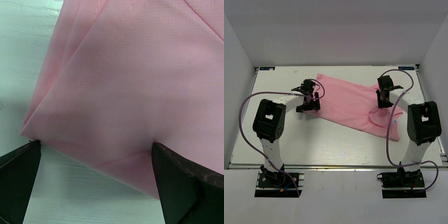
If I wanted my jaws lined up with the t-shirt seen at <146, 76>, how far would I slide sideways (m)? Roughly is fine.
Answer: right 0.03m
